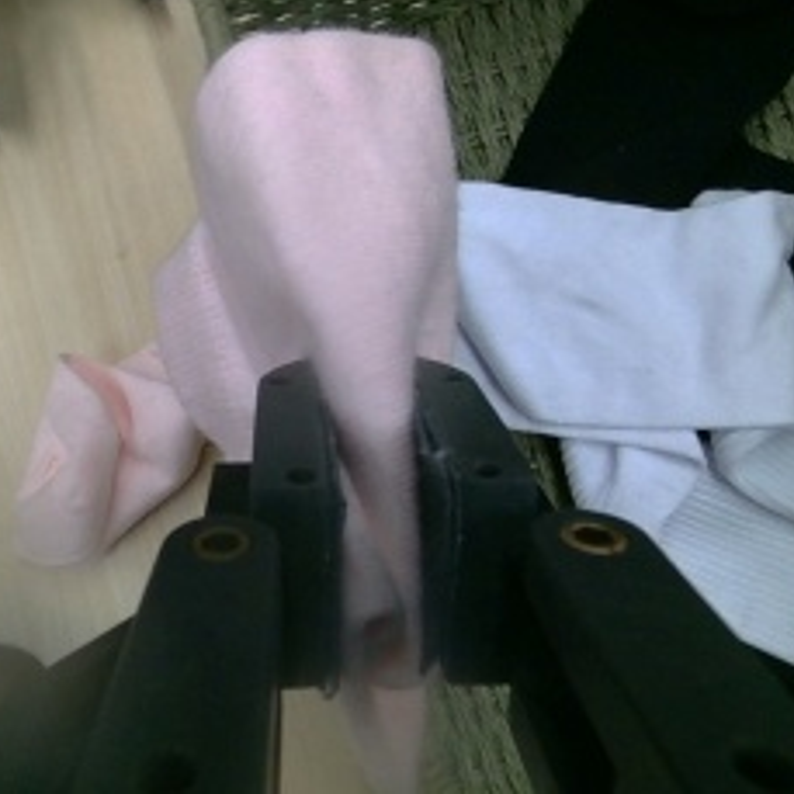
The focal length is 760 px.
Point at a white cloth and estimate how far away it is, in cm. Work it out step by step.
Location: (639, 341)
Opposite edges: (569, 475), (792, 278)
Apparent size = √((792 - 569)² + (475 - 278)²) = 298 px
Physical size ≈ 10.0 cm
Distance from the camera = focal length · physical size / apparent size = 760 · 10.0 / 298 = 25.5 cm
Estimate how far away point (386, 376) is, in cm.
10.1
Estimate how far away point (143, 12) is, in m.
0.33
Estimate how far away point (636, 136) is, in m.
0.27
